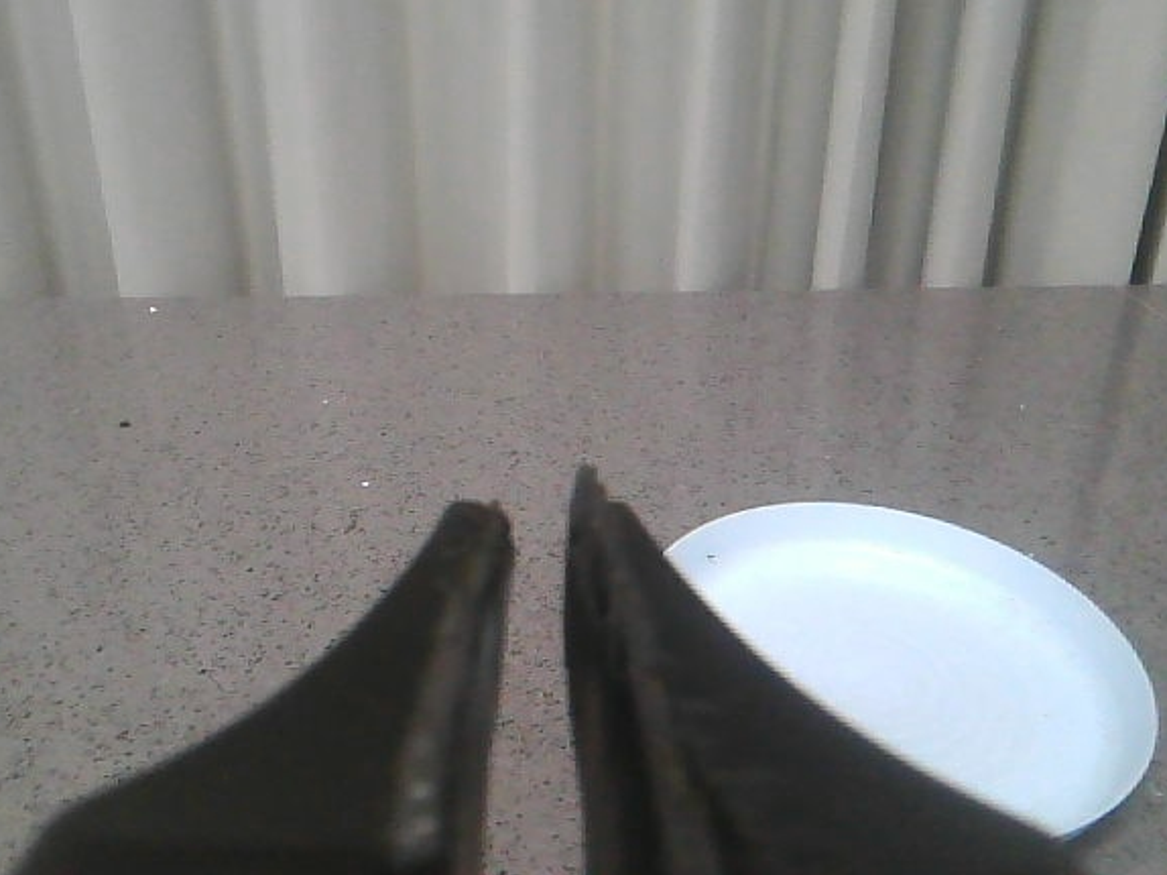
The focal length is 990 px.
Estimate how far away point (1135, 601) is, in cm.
42.6
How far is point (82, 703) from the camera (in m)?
0.38
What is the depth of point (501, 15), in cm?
70.9
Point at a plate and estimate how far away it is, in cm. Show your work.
Pixel: (922, 656)
Edges: (734, 513), (1146, 770)
Size in pixels = √((1146 − 734)² + (770 − 513)²) = 486 px
True size ≈ 18.0 cm
Distance = focal length × true size ÷ size in pixels = 990 × 18.0 ÷ 486 = 36.7 cm
